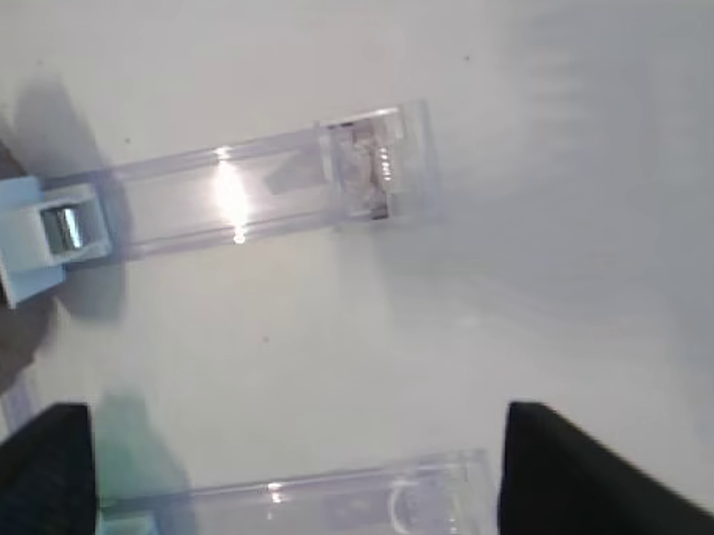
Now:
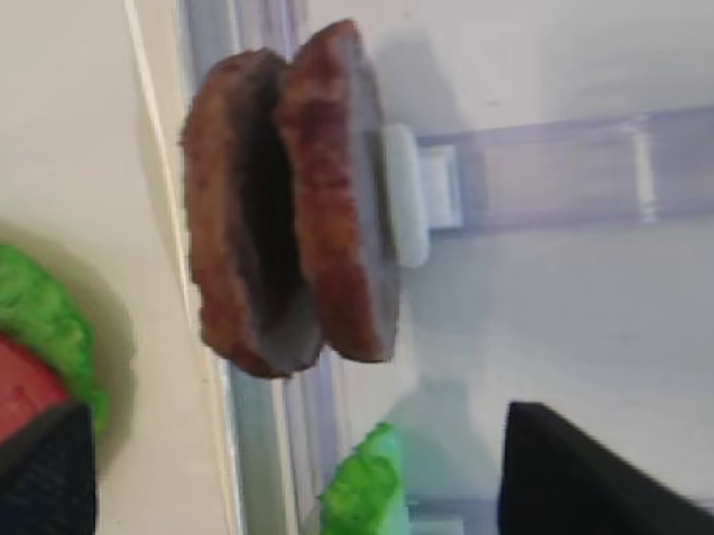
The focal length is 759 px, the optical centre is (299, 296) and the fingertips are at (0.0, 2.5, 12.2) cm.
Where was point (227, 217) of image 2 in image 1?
out of view
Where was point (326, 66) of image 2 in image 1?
out of view
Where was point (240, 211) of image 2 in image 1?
out of view
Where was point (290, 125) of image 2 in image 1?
out of view
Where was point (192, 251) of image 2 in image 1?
out of view
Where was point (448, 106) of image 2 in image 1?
[91, 145]
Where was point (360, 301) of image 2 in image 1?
out of view
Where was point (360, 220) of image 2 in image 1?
out of view
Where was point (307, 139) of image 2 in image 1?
out of view
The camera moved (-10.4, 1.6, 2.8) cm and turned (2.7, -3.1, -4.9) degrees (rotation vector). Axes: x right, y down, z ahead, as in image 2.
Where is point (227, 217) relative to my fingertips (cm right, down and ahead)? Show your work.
Same point in image 1: out of view, so can't triangulate
Estimated depth ≈ 17.4 cm
Right of the camera = (x - centre x) · depth / focal length = (227 - 299) · 17.4 / 759 = -1.7 cm
Down from the camera = (y - centre y) · depth / focal length = (217 - 296) · 17.4 / 759 = -1.8 cm
Offset = (right, down, depth) - fingertips = (-1.7, -1.8, 17.4) - (0.0, 2.5, 12.2) = (-1.7, -4.3, 5.2) cm
Between the fingers? no
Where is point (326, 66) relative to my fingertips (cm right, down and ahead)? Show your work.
Same point in image 1: out of view, so can't triangulate
Estimated depth ≈ 17.1 cm
Right of the camera = (x - centre x) · depth / focal length = (326 - 299) · 17.1 / 759 = 0.6 cm
Down from the camera = (y - centre y) · depth / focal length = (66 - 296) · 17.1 / 759 = -5.2 cm
Offset = (right, down, depth) - fingertips = (0.6, -5.2, 17.1) - (0.0, 2.5, 12.2) = (0.6, -7.7, 4.9) cm
Between the fingers? no
